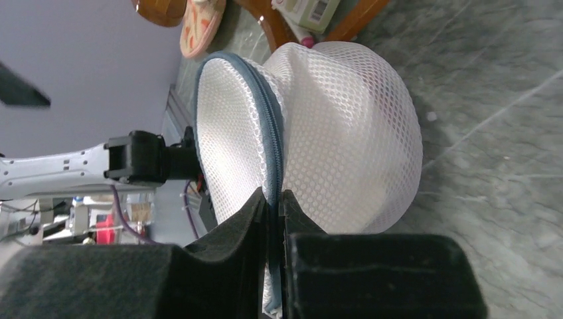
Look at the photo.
(1) The point at (39,31) or the point at (517,185), which one's closer?
Solution: The closer one is the point at (517,185).
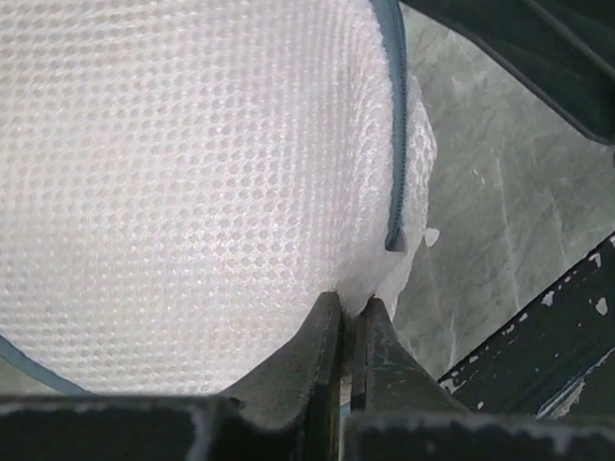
(2) The point at (466,356) or the point at (157,128), which one's closer?
Solution: The closer one is the point at (157,128).
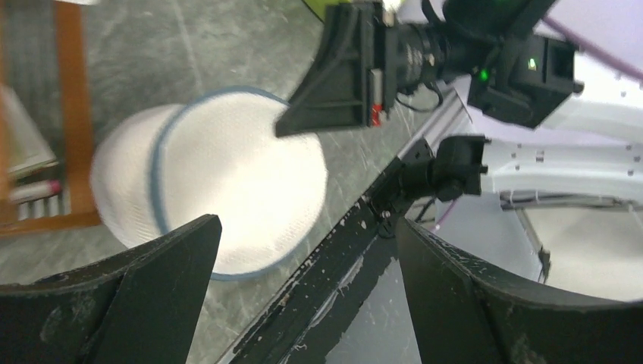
(3) The point at (378,58) or the point at (341,331), which one's closer?
Solution: The closer one is the point at (378,58).
